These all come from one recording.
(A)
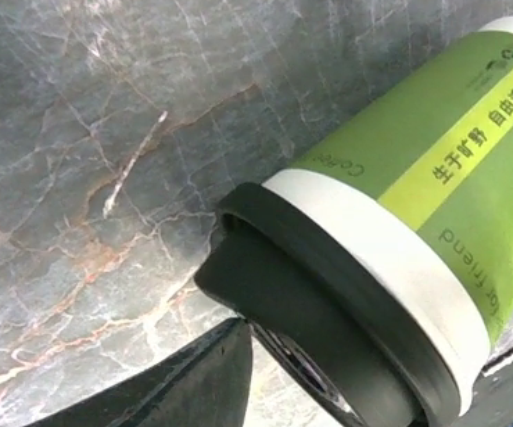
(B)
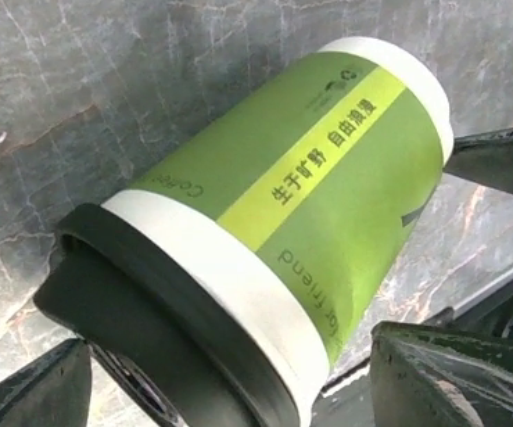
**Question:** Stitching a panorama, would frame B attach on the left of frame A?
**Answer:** no

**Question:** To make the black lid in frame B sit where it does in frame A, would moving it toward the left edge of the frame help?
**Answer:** no

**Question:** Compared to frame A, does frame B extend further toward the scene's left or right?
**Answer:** right

